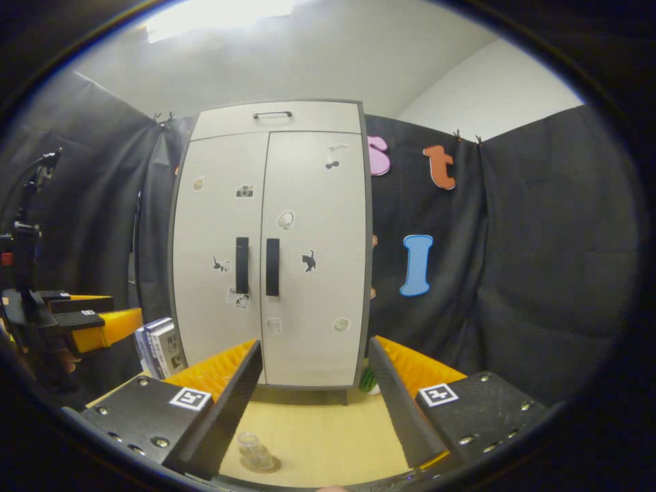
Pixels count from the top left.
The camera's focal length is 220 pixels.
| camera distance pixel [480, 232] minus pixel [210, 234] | 0.466 metres |
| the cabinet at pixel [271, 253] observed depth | 0.484 metres |
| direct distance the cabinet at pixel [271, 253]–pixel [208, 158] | 0.364 metres |
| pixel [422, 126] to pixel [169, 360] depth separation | 0.464 metres |
